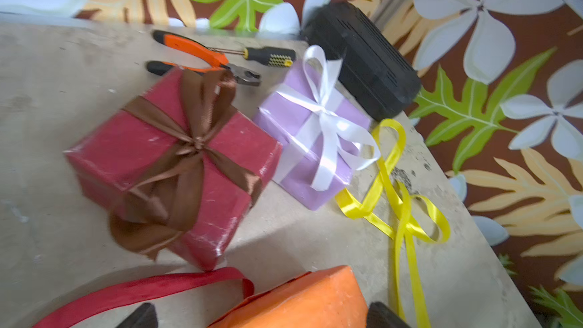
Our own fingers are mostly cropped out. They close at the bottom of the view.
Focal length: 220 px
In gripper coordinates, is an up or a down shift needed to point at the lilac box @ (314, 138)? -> Up.
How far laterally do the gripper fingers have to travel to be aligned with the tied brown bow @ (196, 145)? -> Left: 0.058 m.
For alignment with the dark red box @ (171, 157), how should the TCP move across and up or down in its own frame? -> Left: 0.074 m / up: 0.029 m.
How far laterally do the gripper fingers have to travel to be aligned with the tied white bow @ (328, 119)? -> Right: 0.074 m.
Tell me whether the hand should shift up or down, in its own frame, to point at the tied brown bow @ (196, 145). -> Up.
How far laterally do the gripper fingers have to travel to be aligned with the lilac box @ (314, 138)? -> Right: 0.055 m.
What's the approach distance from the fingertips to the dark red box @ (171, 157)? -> 0.107 m.
